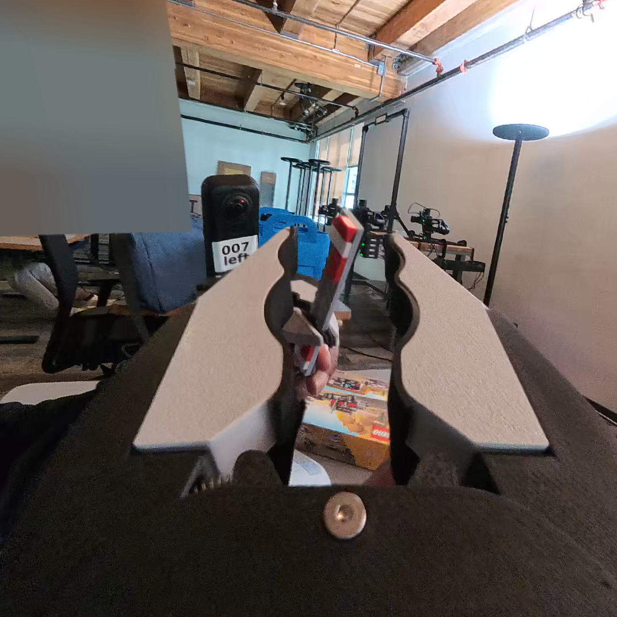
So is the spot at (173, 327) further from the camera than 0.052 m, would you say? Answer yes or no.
yes

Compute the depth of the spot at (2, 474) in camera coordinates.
0.39 m

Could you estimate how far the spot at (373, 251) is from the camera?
2.87 m

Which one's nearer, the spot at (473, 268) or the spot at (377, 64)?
the spot at (473, 268)

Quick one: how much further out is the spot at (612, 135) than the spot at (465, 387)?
2.03 m

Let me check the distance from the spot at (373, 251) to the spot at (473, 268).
0.87 m

